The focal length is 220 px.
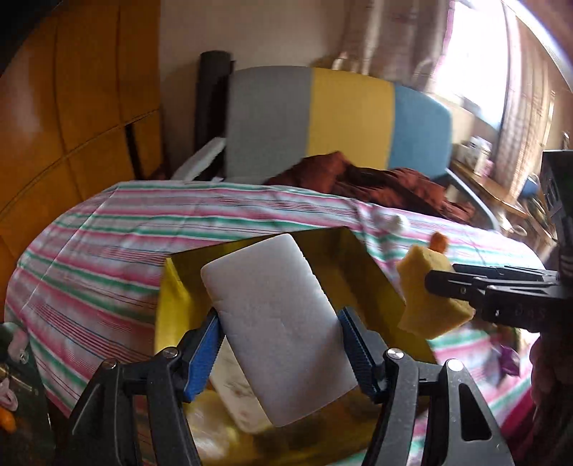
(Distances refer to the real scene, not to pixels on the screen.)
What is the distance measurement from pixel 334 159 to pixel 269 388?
0.624 meters

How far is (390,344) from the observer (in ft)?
0.788

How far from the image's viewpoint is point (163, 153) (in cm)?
113.0

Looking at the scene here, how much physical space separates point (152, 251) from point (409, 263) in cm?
39.0

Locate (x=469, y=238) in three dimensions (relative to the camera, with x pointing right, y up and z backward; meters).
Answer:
(0.505, 0.031, -0.430)

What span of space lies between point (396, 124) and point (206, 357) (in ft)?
3.597

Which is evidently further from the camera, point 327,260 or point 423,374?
point 327,260

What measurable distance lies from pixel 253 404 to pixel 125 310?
0.788 feet

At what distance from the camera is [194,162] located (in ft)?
2.240

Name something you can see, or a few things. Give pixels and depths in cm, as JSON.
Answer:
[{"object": "white sponge", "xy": [275, 322], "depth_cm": 10.3}]

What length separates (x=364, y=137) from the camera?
2.760ft

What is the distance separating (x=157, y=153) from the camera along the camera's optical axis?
1058 mm

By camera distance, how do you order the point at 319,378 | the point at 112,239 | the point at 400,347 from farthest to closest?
the point at 112,239, the point at 400,347, the point at 319,378

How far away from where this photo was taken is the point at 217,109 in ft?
2.884

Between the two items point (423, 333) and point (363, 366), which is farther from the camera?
point (423, 333)

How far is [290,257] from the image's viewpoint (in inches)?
4.70

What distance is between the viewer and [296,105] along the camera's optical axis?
80.4cm

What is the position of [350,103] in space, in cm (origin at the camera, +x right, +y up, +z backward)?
(30.0, 64.5, -77.3)
